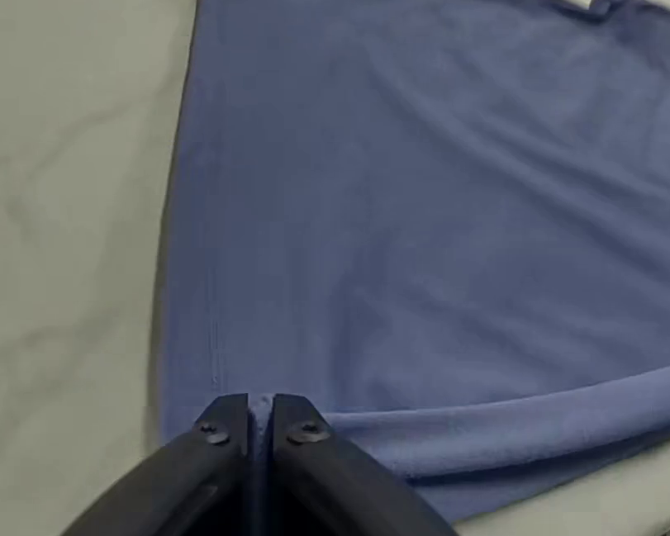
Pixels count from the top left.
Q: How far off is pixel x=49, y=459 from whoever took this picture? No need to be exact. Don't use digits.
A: one hundred twenty-five millimetres
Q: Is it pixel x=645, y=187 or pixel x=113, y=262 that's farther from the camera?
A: pixel x=645, y=187
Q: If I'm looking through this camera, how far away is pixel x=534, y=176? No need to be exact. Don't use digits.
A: two hundred forty-six millimetres
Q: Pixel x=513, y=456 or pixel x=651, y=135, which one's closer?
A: pixel x=513, y=456
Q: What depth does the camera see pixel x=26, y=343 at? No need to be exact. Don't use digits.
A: one hundred forty-four millimetres
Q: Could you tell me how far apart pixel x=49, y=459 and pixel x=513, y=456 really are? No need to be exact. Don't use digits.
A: one hundred forty-four millimetres
